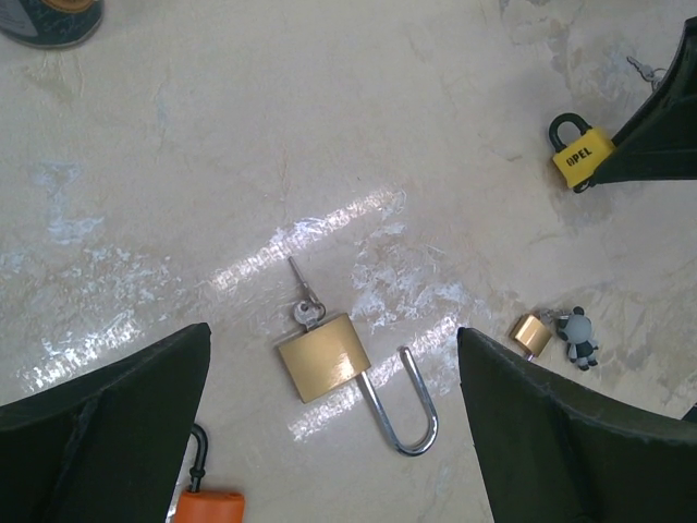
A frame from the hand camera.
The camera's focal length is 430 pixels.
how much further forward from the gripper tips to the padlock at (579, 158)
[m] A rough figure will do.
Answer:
0.24
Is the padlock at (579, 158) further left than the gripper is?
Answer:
Nope.
